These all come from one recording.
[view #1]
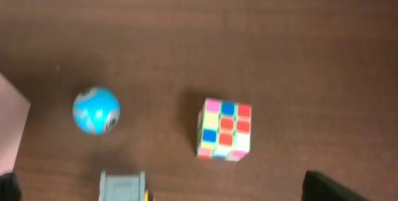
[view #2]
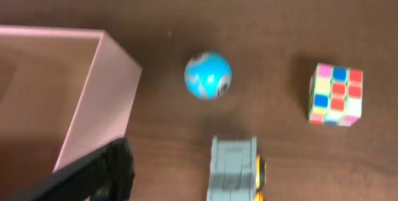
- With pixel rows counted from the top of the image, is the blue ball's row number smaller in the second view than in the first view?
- yes
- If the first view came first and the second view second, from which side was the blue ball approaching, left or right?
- left
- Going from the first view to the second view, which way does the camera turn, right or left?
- left
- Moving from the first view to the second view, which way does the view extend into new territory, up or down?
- down
